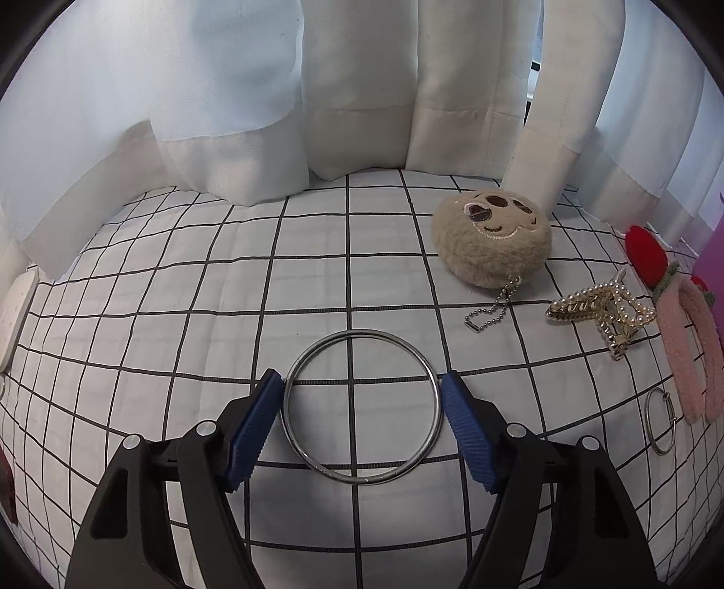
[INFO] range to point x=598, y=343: 134 mm.
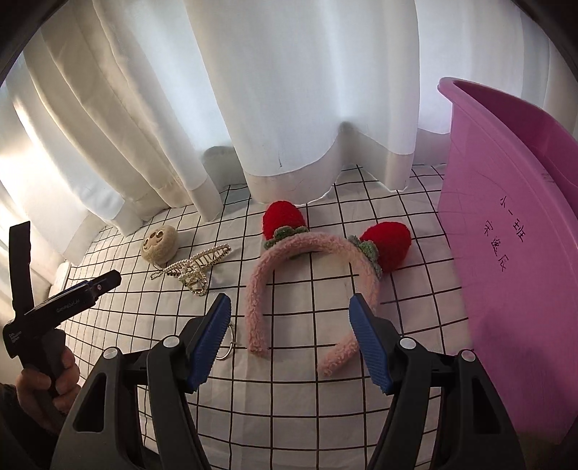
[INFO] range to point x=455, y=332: 181 mm.
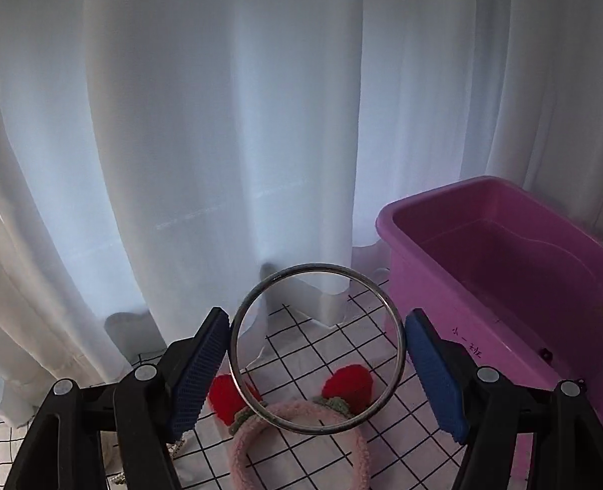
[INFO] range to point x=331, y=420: 296 mm.
